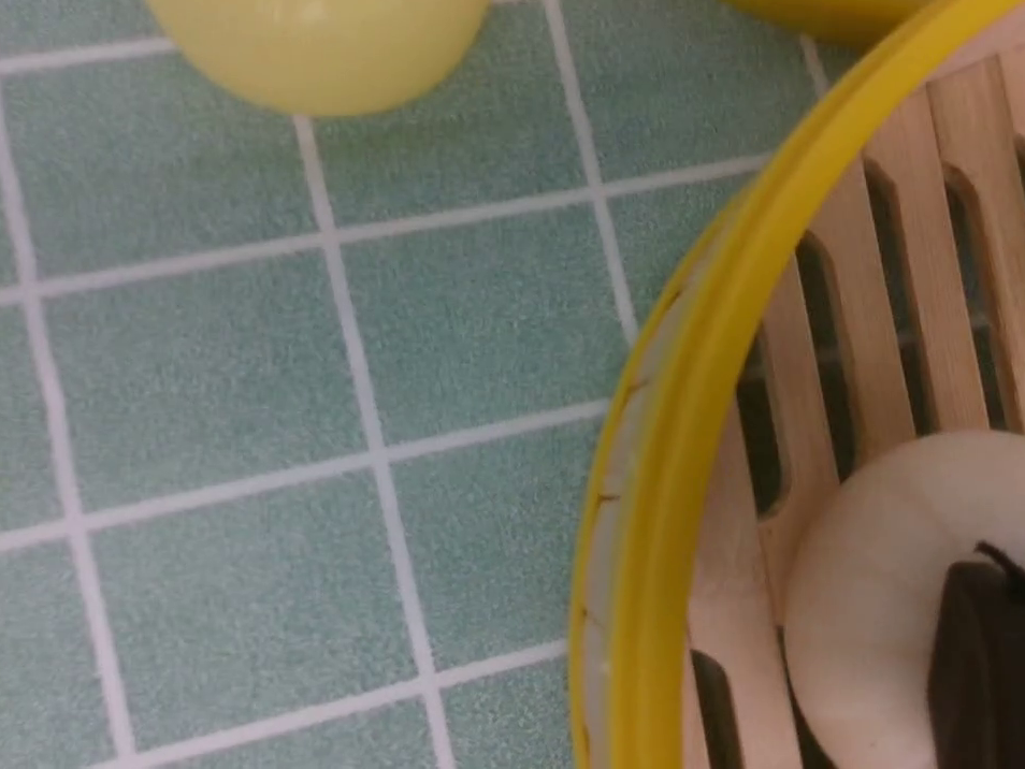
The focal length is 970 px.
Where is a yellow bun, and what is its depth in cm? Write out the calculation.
Position in the image: (322, 56)
Edges: (185, 55), (462, 55)
Span in the image = 462 - 185 = 277 px
Physical span ≈ 4.3 cm
Depth = focal length · physical span / span in the image = 970 · 4.3 / 277 = 15.1 cm
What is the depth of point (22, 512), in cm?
15.8
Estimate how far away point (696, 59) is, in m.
0.188
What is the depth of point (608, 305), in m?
0.180
